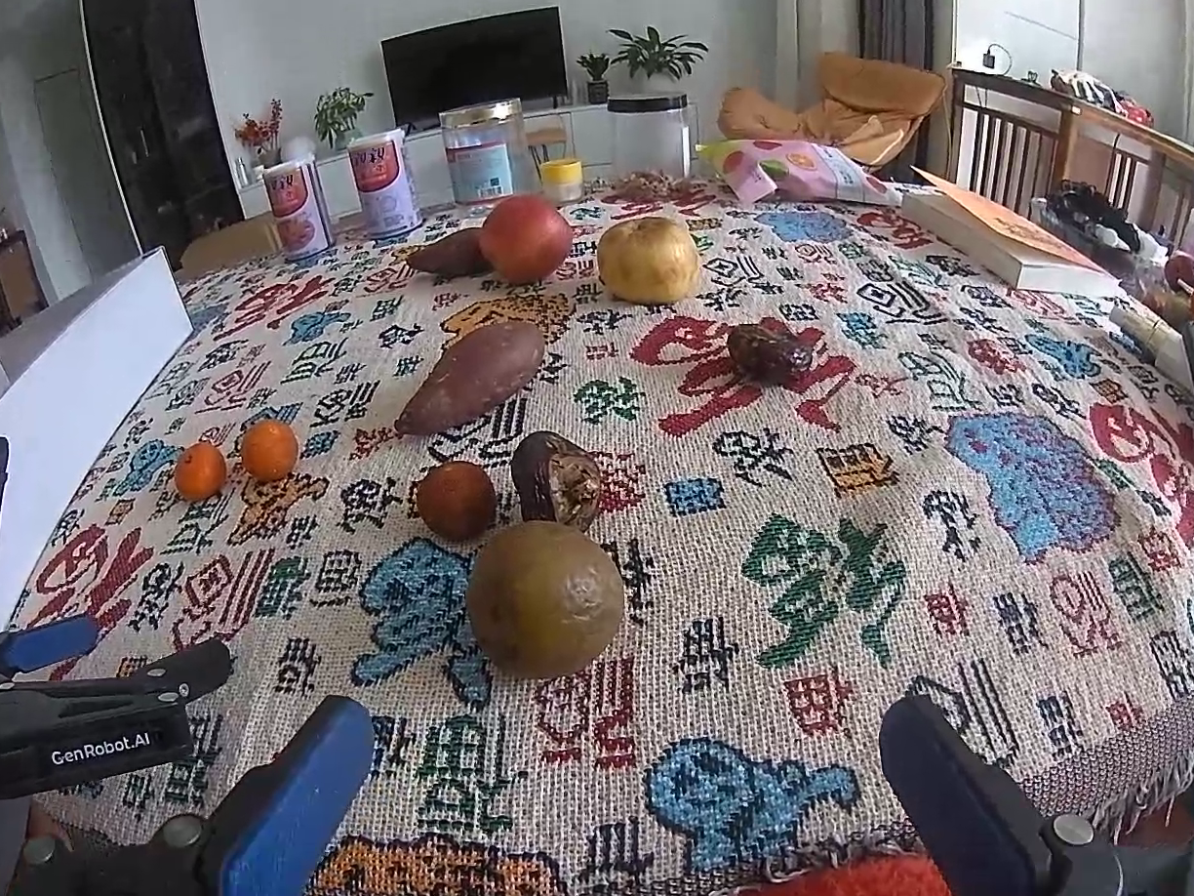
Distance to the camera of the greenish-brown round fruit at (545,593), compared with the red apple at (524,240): closer.
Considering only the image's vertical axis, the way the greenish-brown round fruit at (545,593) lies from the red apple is down.
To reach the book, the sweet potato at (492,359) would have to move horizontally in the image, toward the right.
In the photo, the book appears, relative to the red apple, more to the right.
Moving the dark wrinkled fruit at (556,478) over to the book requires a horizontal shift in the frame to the right.
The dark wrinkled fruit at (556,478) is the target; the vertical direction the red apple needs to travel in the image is down.
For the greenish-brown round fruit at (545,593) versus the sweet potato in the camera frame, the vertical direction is down.
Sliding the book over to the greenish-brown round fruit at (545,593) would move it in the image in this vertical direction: down.
